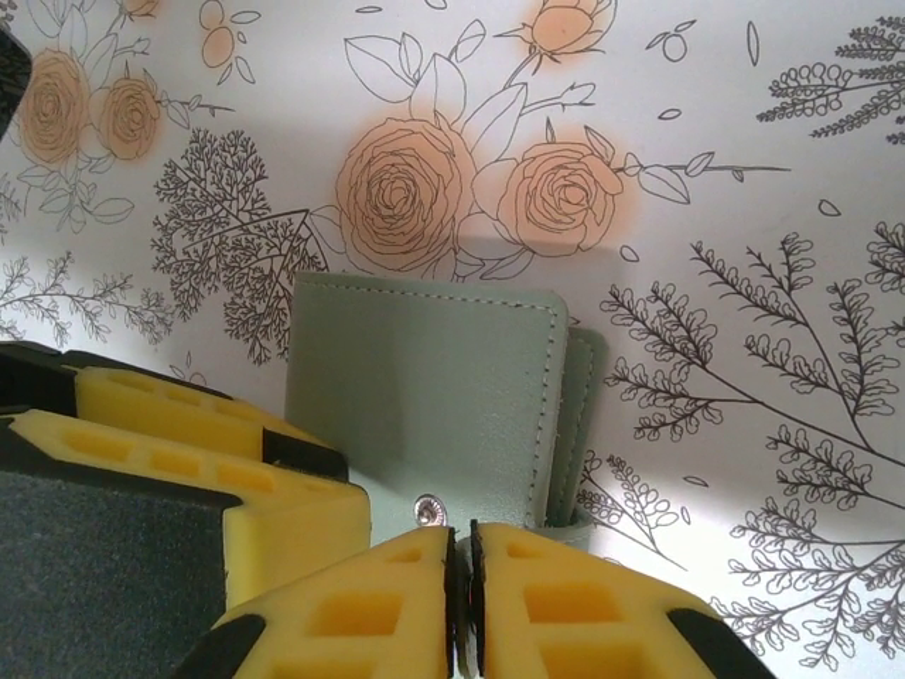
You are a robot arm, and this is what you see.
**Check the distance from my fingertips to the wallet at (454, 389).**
approximately 4 centimeters

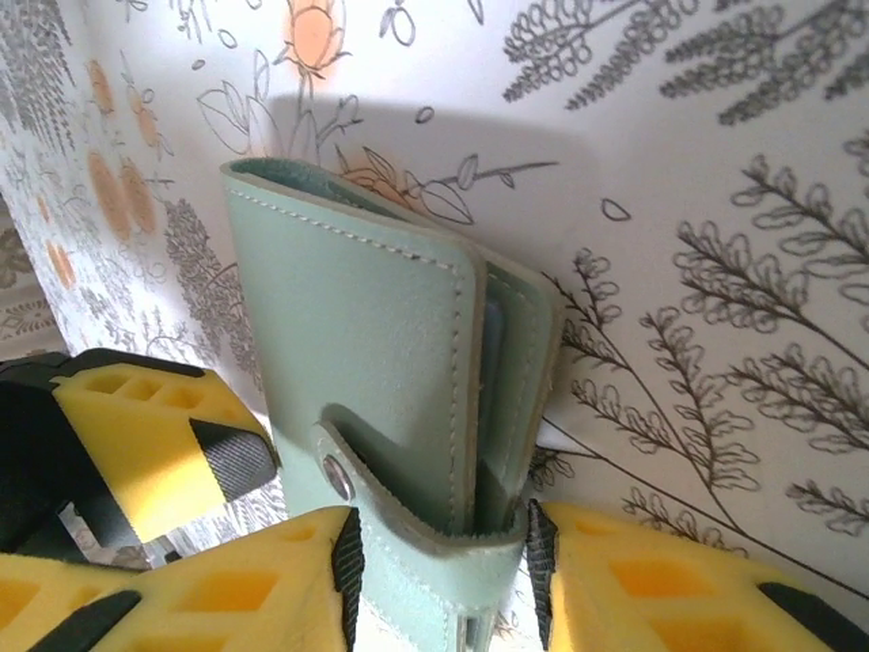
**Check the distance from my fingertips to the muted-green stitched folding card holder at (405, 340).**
approximately 4 centimeters

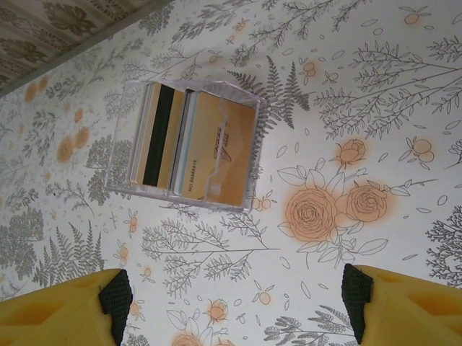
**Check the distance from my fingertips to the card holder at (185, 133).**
approximately 15 centimeters

